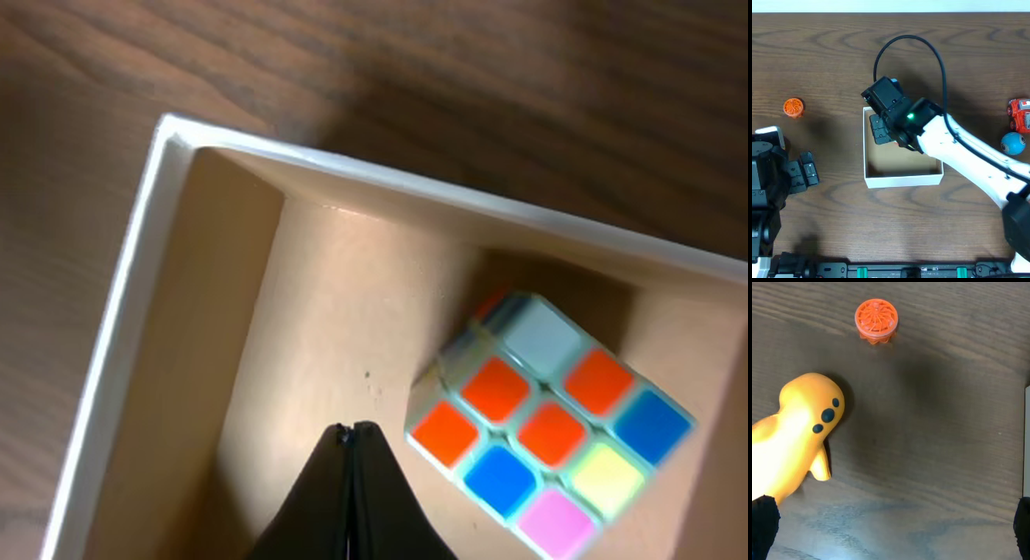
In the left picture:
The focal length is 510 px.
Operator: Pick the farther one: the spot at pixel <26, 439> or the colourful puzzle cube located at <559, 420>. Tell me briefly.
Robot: the spot at pixel <26, 439>
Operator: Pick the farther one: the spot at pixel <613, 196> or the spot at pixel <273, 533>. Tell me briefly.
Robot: the spot at pixel <613, 196>
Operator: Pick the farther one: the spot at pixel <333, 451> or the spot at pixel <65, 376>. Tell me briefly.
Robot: the spot at pixel <65, 376>
